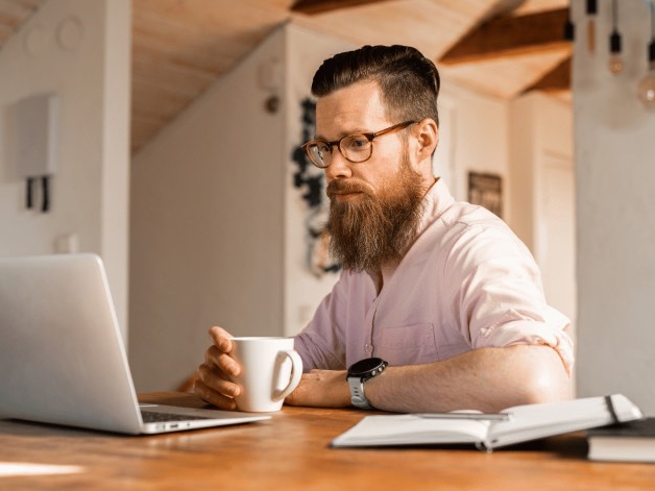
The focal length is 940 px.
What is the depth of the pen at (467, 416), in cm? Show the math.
Edges: (415, 414), (508, 417)
True span across the view ≈ 11.4 cm
Apparent span = √((508 − 415)² + (417 − 414)²) = 93 px
Depth = focal length × true span ÷ apparent span = 940 × 11.4 ÷ 93 = 115.2 cm
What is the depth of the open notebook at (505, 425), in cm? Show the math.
Edges: (331, 441), (642, 413)
True span across the view ≈ 35.4 cm
Apparent span = √((642 − 331)² + (441 − 413)²) = 312 px
Depth = focal length × true span ÷ apparent span = 940 × 35.4 ÷ 312 = 106.7 cm
